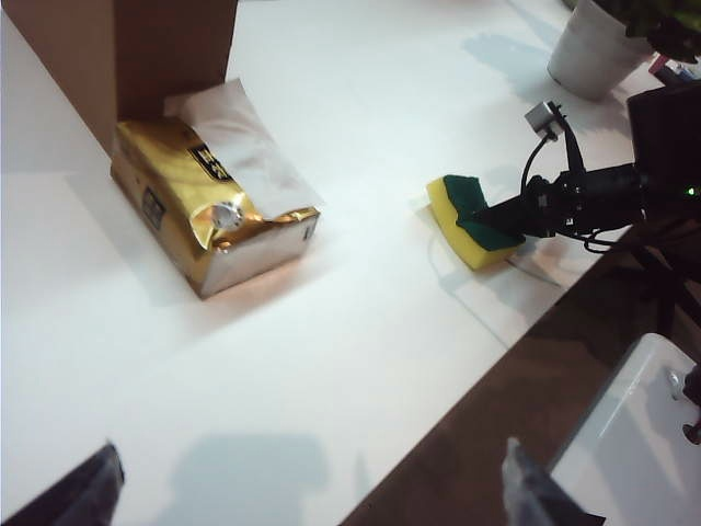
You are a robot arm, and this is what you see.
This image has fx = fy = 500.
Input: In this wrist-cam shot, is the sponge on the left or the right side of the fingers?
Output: right
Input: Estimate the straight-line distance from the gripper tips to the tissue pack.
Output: 0.275 m
